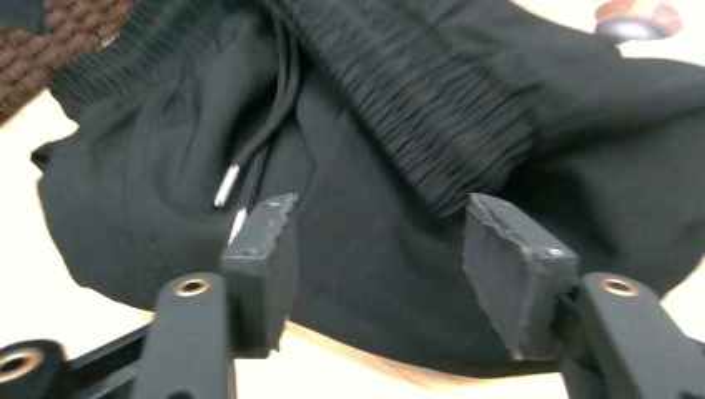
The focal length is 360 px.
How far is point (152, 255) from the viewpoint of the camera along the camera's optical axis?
0.665 feet

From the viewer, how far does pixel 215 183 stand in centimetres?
21.6

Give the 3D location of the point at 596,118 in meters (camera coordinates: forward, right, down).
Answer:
(0.147, 0.100, -0.033)

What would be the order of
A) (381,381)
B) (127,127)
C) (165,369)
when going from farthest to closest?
(127,127)
(381,381)
(165,369)

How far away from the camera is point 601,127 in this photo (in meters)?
0.15

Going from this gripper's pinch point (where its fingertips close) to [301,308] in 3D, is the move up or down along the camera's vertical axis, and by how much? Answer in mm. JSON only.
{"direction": "down", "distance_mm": 46}

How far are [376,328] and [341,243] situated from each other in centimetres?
4.2

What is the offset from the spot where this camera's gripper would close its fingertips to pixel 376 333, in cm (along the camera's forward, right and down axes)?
(5.0, 0.2, 5.4)

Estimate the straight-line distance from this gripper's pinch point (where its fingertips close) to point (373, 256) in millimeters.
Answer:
63

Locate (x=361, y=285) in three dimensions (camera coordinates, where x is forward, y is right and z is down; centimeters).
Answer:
(16.9, 0.5, 4.0)

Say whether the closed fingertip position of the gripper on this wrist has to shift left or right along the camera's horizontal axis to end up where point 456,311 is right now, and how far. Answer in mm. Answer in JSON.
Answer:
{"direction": "right", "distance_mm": 36}

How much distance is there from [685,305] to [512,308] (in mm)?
128

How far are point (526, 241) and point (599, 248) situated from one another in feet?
0.30

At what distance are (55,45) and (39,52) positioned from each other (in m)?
0.01

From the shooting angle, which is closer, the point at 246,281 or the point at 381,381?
the point at 246,281

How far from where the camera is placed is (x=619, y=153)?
15.2 cm

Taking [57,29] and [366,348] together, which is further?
[57,29]

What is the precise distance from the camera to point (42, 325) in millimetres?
210

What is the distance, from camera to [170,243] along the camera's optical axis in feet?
0.66

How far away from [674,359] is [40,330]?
0.28 m

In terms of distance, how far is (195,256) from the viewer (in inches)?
7.88

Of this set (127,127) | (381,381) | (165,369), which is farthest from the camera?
(127,127)

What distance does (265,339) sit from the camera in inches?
2.62

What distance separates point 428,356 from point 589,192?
0.09 meters

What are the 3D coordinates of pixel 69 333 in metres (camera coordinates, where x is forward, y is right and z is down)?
(0.204, -0.161, 0.076)

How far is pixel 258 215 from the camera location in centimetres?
8.5
